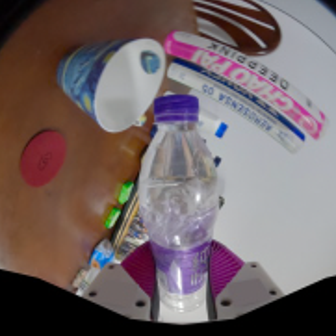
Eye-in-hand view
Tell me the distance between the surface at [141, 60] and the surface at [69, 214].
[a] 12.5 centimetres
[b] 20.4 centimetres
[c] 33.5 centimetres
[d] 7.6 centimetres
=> c
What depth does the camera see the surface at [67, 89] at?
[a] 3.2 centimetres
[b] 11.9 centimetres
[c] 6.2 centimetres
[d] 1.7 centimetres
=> b
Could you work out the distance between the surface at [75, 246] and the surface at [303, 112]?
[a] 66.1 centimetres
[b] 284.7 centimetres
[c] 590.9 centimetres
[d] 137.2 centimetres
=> a
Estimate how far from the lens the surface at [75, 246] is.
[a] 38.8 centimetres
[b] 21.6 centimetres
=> a
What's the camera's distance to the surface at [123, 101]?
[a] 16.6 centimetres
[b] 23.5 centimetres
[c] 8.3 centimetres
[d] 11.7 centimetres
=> a
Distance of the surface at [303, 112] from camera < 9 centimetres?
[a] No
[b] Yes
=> a
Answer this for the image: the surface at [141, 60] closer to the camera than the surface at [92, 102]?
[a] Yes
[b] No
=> b
